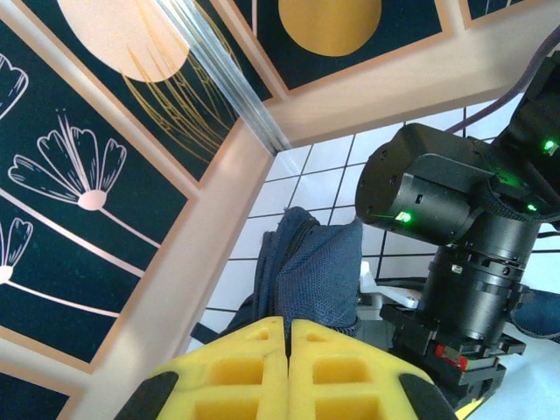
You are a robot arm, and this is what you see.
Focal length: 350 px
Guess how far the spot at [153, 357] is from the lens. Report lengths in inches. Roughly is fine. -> About 22 in from the camera.
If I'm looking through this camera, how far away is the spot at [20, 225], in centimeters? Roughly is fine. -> It's roughly 44 cm from the lens.
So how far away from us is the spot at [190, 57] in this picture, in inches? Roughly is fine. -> Somewhere near 27 in.
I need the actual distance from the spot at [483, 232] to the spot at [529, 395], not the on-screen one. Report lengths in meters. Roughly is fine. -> Just about 0.19 m.
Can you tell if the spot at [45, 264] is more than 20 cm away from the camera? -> Yep
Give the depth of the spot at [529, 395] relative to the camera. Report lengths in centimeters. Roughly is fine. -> 30 cm.
